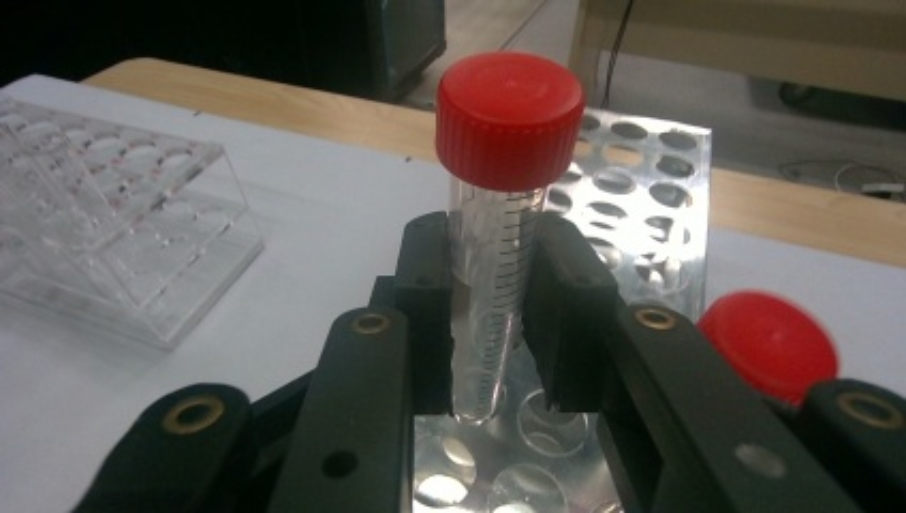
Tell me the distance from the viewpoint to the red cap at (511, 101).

It's about 5.8 cm away.

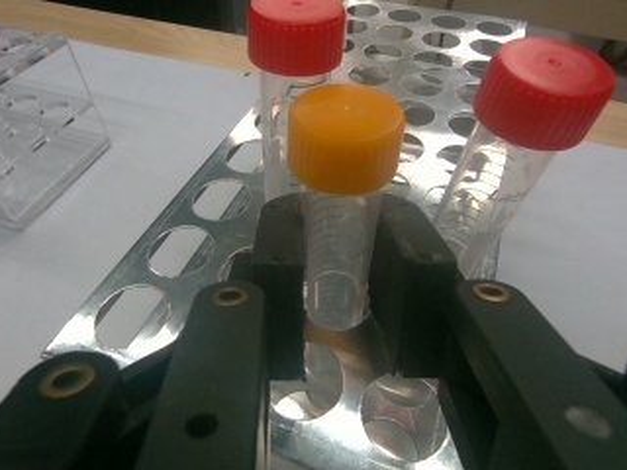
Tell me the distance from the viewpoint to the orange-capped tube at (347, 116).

It's about 6.4 cm away.

